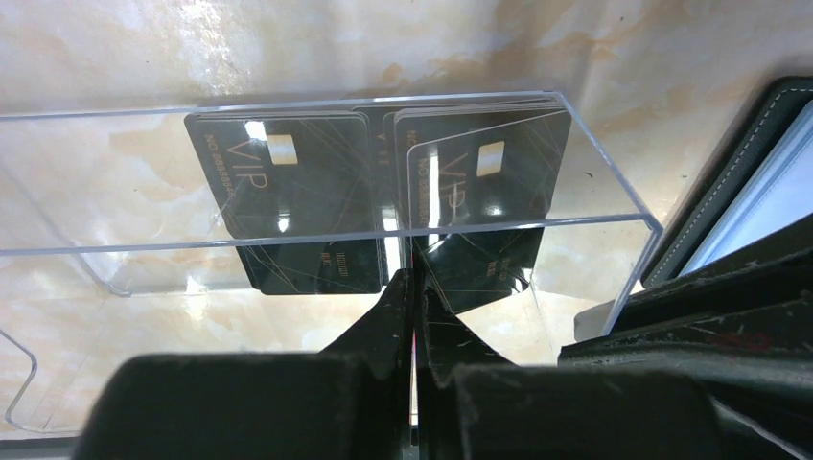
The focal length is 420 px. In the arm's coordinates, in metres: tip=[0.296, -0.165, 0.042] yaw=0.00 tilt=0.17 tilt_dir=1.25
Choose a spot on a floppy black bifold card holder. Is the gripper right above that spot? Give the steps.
Floppy black bifold card holder: at (788, 93)
Spot straight below the gripper: (411, 253)
Gap right in the picture ≈ 0.120 m
Gap up in the picture ≈ 0.061 m
Picture right, in the arm's axes = (cos(yaw), sin(yaw)) = (cos(0.00), sin(0.00)) = (1.000, 0.000)
Picture up, in the arm's axes = (-sin(yaw), cos(yaw)) = (0.000, 1.000)
Move = gap right × picture right + gap up × picture up = 0.120 × (1.000, 0.000) + 0.061 × (0.000, 1.000) = (0.120, 0.061) m
New position = tip + move = (0.296, -0.165) + (0.120, 0.061) = (0.416, -0.104) m
Distance to move = √(0.120² + 0.061²) = 0.135 m
Lined up (within 0.02 m)? 0.135 ≥ 0.02, so no
